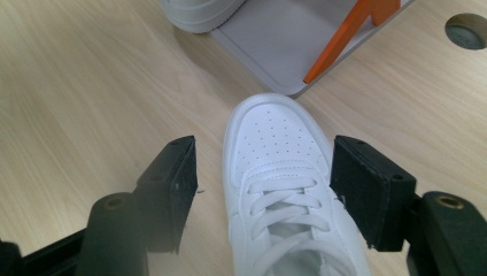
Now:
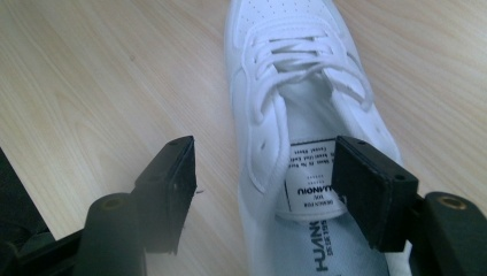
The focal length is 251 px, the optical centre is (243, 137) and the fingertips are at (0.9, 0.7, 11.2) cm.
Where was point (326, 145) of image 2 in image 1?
out of view
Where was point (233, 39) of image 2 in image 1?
[231, 176]
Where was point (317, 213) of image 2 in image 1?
out of view
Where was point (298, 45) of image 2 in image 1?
[289, 197]
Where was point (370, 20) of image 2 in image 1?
[357, 128]
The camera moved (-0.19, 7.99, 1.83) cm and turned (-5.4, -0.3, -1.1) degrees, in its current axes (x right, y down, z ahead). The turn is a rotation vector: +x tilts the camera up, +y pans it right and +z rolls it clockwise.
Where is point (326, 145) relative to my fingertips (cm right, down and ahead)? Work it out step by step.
Same point in image 1: out of view, so can't triangulate
Depth by eye ≈ 14.5 cm
Right of the camera = (x - centre x) · depth / focal length = (326 - 243) · 14.5 / 251 = 4.8 cm
Down from the camera = (y - centre y) · depth / focal length = (145 - 137) · 14.5 / 251 = 0.5 cm
From the fingertips = (right, down, depth) - fingertips = (4.8, 0.5, 14.5) - (0.9, 0.7, 11.2) = (3.9, -0.2, 3.3) cm
Between the fingers? no
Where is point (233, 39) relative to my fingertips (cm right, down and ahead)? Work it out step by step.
Same point in image 1: (231, 176)
Lens distortion: small
Without the rotation = (231, 176) rotated by (5.4, 0.3, 1.1) degrees = (232, 152)
Disparity in y = 152 - 39 = 113 px
Pixels from centre = 152 - 137 = 15 px
Depth = (focal length · move down - pixels from centre · move ahead) / disparity = (251 · 7.99 - 15 · 1.83) / 113 = (2005.49 - 27.45) / 113 = 1978.04 / 113 = 17.5 cm
Right of the camera = (x - centre x) · depth / focal length = (233 - 243) · 17.5 / 251 = -0.7 cm
Down from the camera = (y - centre y) · depth / focal length = (39 - 137) · 17.5 / 251 = -6.8 cm
From the fingertips = (right, down, depth) - fingertips = (-0.7, -6.8, 17.5) - (0.9, 0.7, 11.2) = (-1.6, -7.5, 6.3) cm
Between the fingers? no
